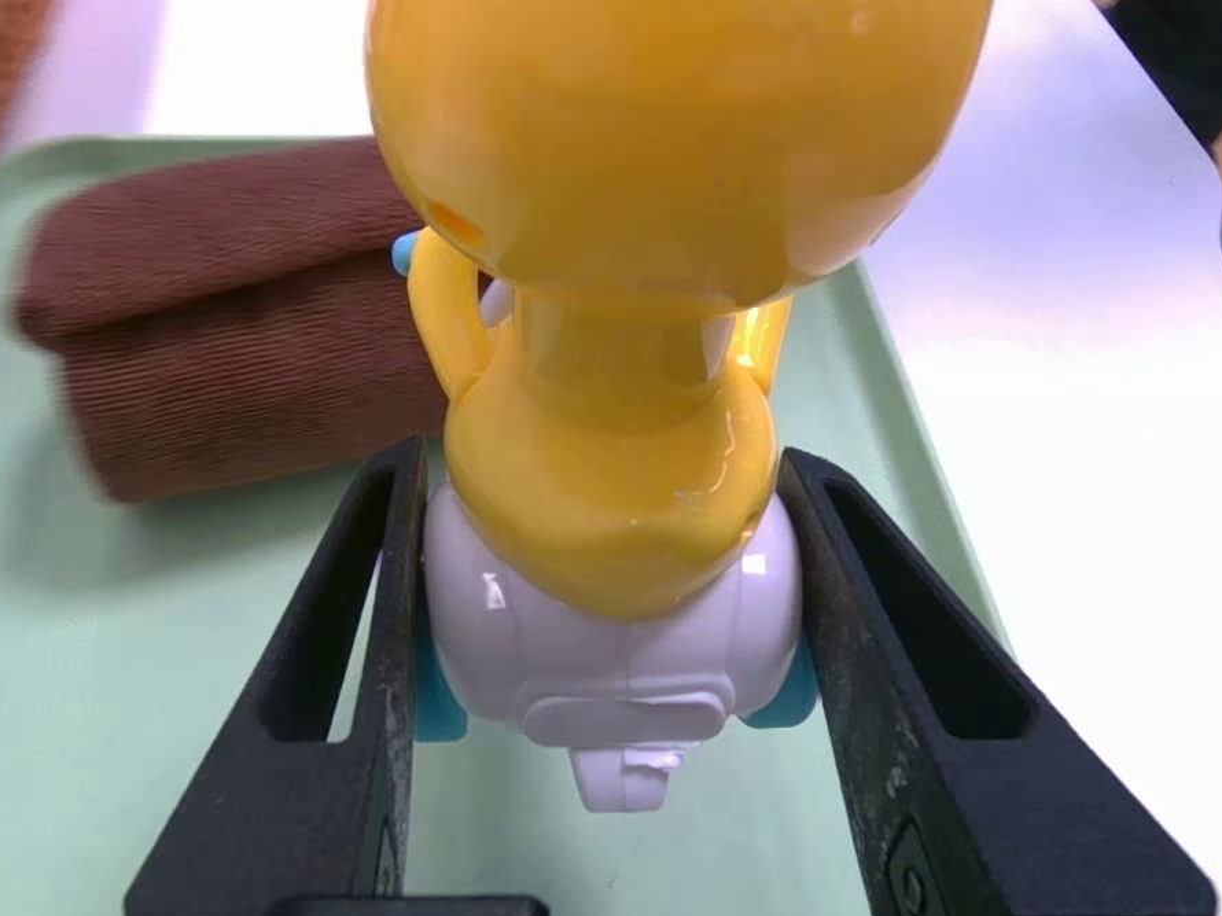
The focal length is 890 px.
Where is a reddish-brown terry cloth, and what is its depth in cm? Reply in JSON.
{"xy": [212, 297], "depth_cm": 17.8}
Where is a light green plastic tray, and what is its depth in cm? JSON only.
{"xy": [28, 629], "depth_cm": 20.2}
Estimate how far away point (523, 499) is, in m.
0.101
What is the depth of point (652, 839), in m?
0.185
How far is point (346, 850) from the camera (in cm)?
7.6
